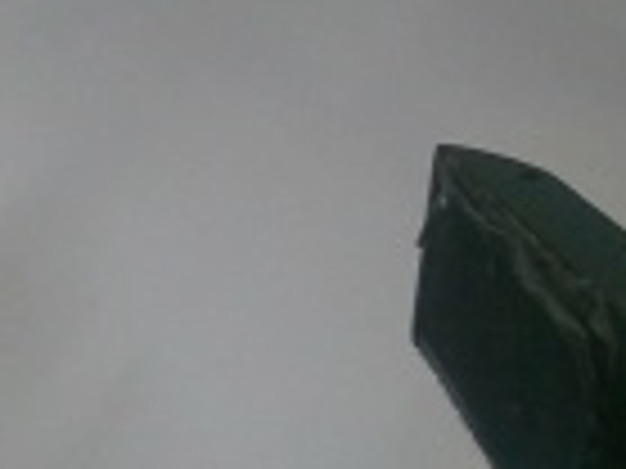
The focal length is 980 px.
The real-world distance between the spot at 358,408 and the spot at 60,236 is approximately 69mm.
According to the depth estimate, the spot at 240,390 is 193mm from the camera.
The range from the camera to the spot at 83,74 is 217mm.
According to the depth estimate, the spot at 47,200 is 196mm from the camera.
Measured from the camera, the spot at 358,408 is 202mm away.
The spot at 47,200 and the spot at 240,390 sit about 55mm from each other.
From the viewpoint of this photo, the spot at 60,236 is 193mm away.
